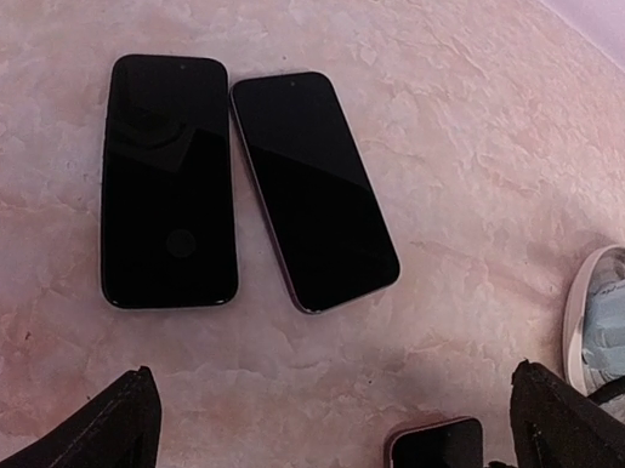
- To bring the black phone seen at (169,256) to the middle of the view, should the image content be dragged left or right?
- Right
- If an object at the centre and the white saucer seen at (611,263) were listed from right to left, would the white saucer seen at (611,263) be listed after or before the centre object?
- Before
